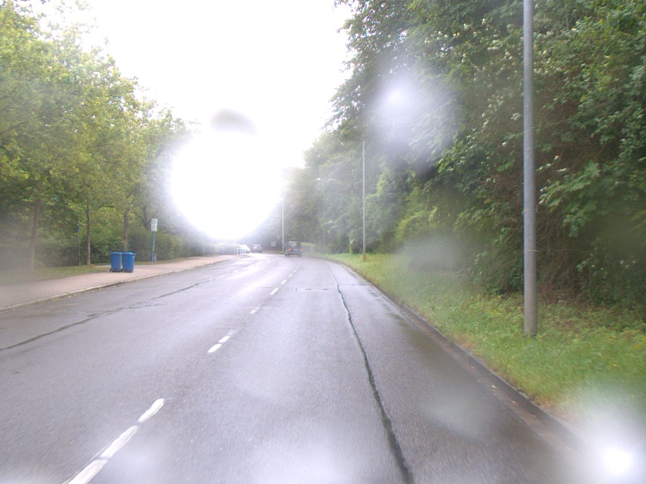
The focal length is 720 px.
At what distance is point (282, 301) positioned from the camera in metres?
18.5

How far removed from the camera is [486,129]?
39.0 feet

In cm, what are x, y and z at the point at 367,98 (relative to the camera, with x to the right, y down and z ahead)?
(124, -375, 1970)

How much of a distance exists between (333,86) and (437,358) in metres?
12.3

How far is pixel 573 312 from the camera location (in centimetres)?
1190

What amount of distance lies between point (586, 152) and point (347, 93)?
9.79 meters

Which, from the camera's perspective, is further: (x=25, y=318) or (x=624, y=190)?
(x=25, y=318)

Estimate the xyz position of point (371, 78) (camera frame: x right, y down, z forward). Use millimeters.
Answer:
(1330, -4205, 19390)

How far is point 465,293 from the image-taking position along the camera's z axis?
604 inches

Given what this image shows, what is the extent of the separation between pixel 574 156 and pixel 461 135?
97.3 inches

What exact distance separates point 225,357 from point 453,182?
1159cm

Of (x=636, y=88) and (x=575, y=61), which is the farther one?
(x=575, y=61)

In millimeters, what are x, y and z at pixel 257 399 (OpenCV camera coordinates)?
(-646, 1473, 7080)

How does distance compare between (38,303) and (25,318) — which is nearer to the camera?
(25,318)

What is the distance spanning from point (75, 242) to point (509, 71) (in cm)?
4407

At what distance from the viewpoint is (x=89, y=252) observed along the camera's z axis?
4349 centimetres

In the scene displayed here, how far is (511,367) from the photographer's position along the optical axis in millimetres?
7823

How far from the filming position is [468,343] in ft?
34.0

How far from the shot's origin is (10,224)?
39.3m

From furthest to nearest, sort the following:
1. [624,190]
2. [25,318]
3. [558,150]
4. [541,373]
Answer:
[25,318]
[558,150]
[624,190]
[541,373]

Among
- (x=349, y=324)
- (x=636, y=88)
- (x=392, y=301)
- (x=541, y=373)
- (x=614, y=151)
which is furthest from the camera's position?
(x=392, y=301)

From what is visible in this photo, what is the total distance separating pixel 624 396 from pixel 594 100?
486cm

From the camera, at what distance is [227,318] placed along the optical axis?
14064 mm
